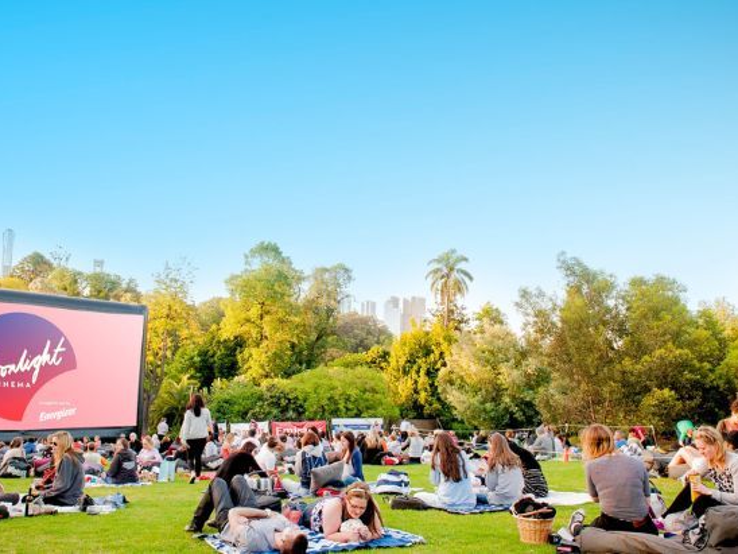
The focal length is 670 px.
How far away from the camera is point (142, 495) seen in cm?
1052

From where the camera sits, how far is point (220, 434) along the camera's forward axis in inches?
915

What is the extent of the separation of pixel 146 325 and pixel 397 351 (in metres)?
21.0

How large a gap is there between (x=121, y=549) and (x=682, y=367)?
27.4 m

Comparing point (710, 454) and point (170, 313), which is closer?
point (710, 454)

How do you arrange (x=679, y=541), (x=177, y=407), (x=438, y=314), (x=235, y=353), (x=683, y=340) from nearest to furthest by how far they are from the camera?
(x=679, y=541), (x=683, y=340), (x=177, y=407), (x=235, y=353), (x=438, y=314)

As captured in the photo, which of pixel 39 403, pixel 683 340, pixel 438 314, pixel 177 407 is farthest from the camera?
pixel 438 314

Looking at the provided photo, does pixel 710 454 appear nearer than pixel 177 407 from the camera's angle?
Yes

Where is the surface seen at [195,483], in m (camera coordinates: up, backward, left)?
(-3.87, -12.43, 3.25)

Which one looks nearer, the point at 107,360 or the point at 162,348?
the point at 107,360

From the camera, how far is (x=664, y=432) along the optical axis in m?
28.5

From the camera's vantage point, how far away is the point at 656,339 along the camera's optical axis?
1148 inches

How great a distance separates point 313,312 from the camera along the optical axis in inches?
1818

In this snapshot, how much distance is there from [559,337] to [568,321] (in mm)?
878

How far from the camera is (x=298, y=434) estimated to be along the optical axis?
931 inches

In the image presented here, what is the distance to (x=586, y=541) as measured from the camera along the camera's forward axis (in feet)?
20.2

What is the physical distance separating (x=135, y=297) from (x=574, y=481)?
129ft

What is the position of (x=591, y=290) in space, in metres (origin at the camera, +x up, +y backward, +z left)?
(-0.62, -31.27, -10.15)

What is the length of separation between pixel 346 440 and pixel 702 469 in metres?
5.43

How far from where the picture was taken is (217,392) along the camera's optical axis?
33.4 m

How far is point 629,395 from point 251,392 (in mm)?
17447

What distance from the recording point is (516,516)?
7086mm

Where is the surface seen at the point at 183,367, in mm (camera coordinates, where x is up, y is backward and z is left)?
(-5554, -40686, 11391)
